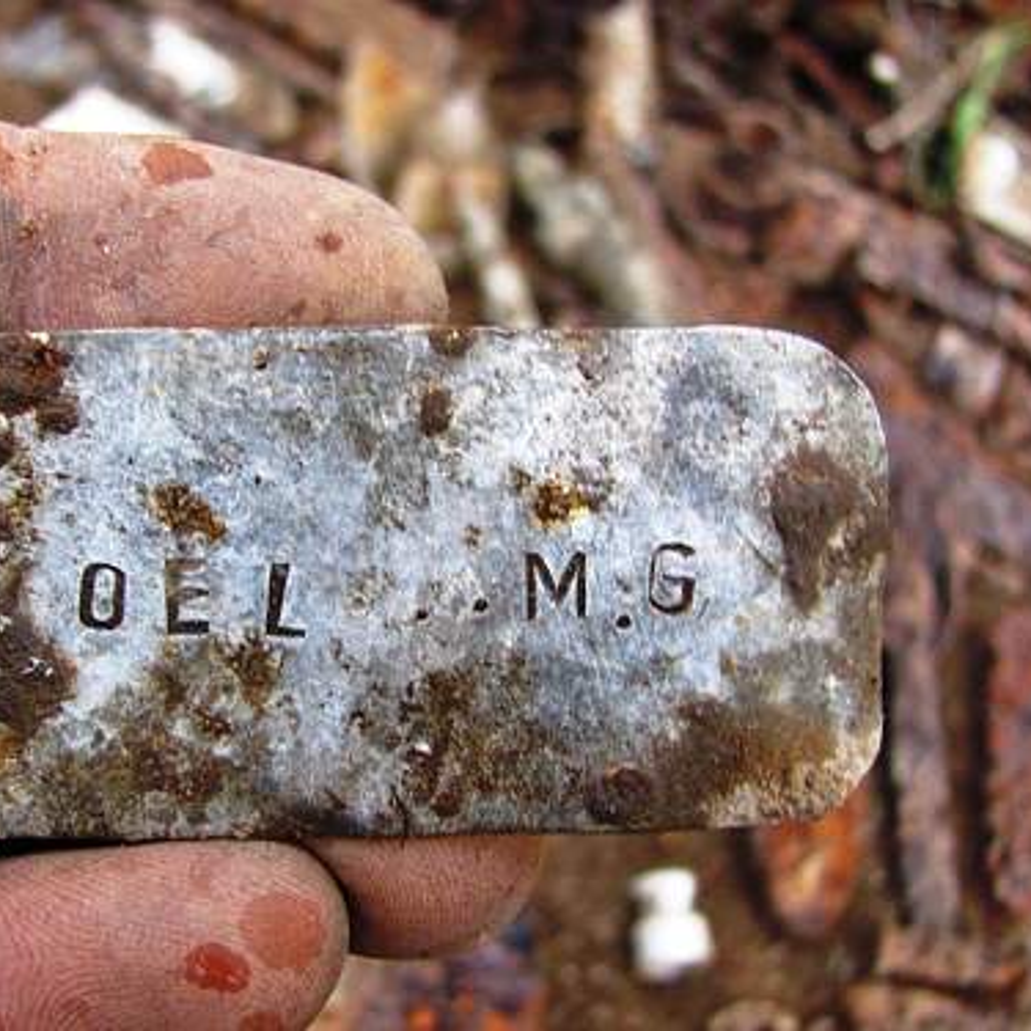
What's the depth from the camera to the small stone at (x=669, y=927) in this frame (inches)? The depth is 16.4 inches.
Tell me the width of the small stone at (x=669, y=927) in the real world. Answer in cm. Best guess: 1.3 centimeters.
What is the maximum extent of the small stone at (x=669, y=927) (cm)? It's 2.1 centimeters long.
